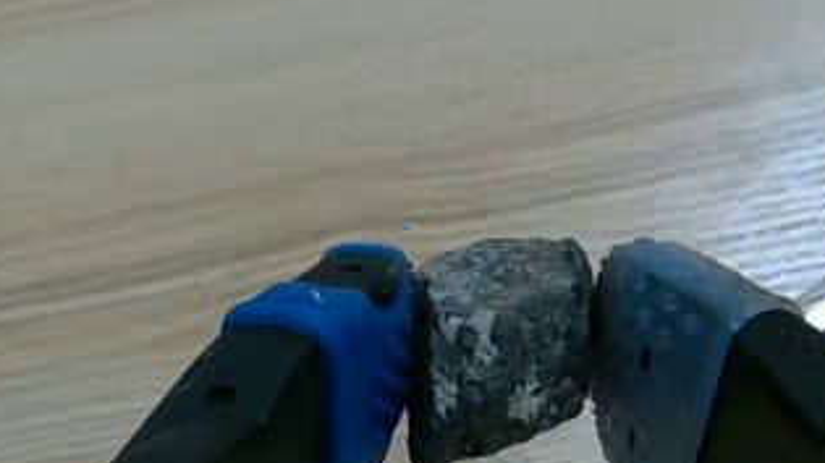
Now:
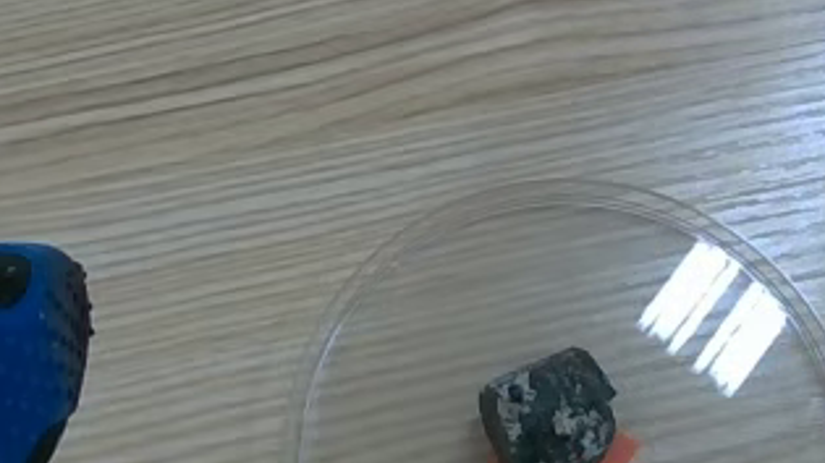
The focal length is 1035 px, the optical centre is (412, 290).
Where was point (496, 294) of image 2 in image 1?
out of view
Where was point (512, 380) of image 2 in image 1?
moved
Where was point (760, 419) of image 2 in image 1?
out of view
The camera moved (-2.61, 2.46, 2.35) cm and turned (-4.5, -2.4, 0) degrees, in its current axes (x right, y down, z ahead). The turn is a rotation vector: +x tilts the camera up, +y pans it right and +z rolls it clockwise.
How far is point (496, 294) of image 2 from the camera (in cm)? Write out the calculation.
Same point in image 1: out of view, so can't triangulate
Depth ≈ 18.5 cm
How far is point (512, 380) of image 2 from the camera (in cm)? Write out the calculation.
Same point in image 1: it moved, so can't triangulate
Depth ≈ 16.5 cm
